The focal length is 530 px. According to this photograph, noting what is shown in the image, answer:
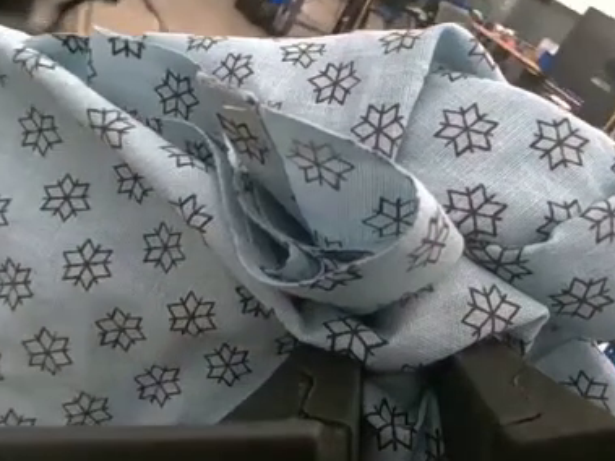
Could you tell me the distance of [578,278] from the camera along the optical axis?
90mm

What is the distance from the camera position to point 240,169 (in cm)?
9.9

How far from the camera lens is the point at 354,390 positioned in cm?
6.7

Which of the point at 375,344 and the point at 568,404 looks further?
the point at 375,344

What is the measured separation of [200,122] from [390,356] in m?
0.057

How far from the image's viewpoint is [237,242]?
0.096 metres

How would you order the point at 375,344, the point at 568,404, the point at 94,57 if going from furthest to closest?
the point at 94,57, the point at 375,344, the point at 568,404

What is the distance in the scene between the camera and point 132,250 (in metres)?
0.112

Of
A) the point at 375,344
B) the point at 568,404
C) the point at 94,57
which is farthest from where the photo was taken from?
the point at 94,57

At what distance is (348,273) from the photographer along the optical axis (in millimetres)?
81

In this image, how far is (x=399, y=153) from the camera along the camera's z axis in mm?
95

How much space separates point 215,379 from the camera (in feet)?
0.367

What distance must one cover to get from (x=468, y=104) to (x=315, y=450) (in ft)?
0.246

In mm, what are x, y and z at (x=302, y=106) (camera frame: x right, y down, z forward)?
(-1, -23, 98)

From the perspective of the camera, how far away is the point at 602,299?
3.56 inches

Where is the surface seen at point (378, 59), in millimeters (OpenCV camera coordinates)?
(13, -31, 95)

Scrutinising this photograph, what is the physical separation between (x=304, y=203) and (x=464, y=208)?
28 mm

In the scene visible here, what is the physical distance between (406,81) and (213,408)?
3.02 inches

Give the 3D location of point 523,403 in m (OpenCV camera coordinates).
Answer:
(0.026, 0.021, 0.062)

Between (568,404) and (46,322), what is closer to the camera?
(568,404)

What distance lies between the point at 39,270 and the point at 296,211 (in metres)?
0.060

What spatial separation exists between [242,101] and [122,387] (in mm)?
67

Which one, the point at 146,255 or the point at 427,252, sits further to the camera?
the point at 146,255
